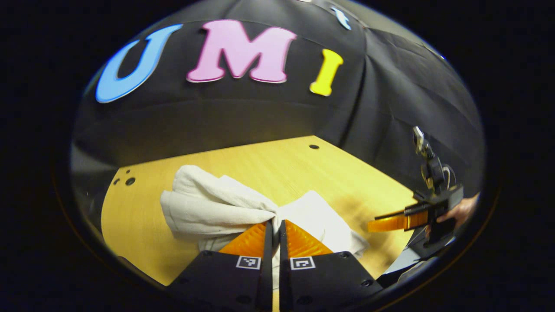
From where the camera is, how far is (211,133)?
432 millimetres

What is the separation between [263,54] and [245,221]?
0.45m

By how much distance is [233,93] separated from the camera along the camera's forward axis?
1.194ft

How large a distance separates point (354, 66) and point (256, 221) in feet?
2.48

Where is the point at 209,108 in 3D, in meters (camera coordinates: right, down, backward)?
(-0.209, -0.176, -0.365)

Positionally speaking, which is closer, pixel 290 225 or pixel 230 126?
pixel 290 225

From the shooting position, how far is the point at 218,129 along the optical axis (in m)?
0.43

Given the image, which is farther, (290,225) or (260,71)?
(260,71)

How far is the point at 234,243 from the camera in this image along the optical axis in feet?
0.27

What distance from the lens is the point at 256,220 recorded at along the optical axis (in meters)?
0.12

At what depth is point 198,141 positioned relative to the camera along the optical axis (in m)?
0.43

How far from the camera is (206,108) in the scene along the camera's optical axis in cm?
36.0

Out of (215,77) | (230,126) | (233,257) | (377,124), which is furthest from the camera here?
(377,124)

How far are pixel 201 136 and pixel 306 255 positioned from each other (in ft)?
1.57

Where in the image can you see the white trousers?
[208, 208]

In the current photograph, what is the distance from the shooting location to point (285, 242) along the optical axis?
89mm

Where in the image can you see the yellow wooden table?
(260, 164)

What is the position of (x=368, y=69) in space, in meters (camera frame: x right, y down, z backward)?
(0.467, -0.523, -0.446)

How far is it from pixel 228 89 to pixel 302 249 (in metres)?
0.44
